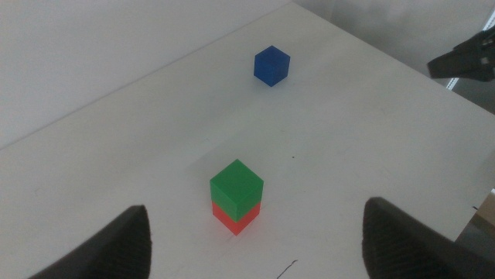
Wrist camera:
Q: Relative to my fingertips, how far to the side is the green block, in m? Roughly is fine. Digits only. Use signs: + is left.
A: +0.02
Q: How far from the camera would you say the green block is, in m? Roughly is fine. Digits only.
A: 0.44
